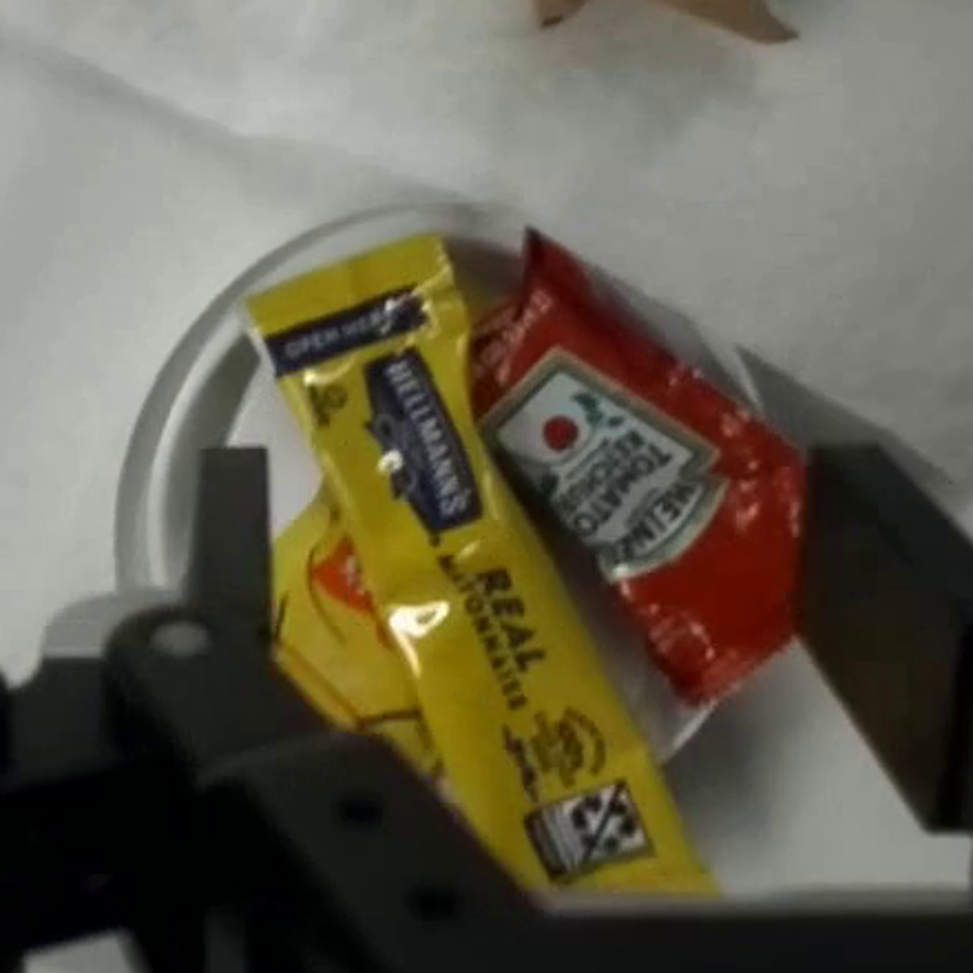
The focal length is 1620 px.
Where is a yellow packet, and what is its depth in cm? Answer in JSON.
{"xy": [560, 792], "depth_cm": 22.4}
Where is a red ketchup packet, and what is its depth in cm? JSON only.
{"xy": [649, 461], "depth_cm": 21.9}
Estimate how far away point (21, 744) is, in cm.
11.8
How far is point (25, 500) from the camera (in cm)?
23.8
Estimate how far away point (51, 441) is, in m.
0.236
